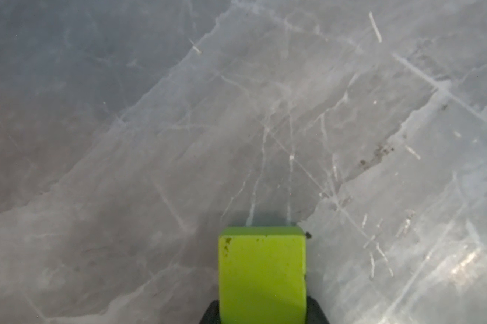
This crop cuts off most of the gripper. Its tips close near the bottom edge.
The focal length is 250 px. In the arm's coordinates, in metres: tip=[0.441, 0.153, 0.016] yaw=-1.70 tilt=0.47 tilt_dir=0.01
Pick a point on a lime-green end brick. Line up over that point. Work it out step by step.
Lime-green end brick: pixel (263, 300)
Where the gripper would land: (266, 314)
Error right in the picture ≈ 0.000 m
Error up in the picture ≈ 0.010 m
Picture right, in the arm's axes = (cos(yaw), sin(yaw)) = (cos(-1.70), sin(-1.70)) = (-0.129, -0.992)
Picture up, in the arm's axes = (-sin(yaw), cos(yaw)) = (0.992, -0.129)
Move = error right × picture right + error up × picture up = 0.000 × (-0.129, -0.992) + 0.010 × (0.992, -0.129) = (0.010, -0.001) m
New position = tip + move = (0.441, 0.153) + (0.010, -0.001) = (0.451, 0.152) m
Distance to move = √(0.010² + (-0.001)²) = 0.010 m
Lined up to begin with (within 0.02 m)? 0.010 < 0.02, so yes
